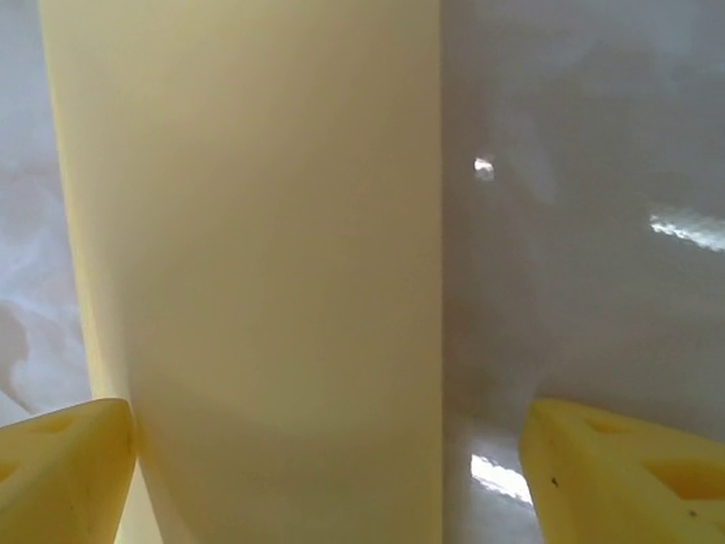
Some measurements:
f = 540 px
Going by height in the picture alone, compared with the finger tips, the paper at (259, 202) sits higher.
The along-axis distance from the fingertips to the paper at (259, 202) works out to 0.024 m.
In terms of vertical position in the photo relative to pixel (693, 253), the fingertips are further down.
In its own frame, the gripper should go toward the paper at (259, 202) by 0.013 m left and 0.031 m up.
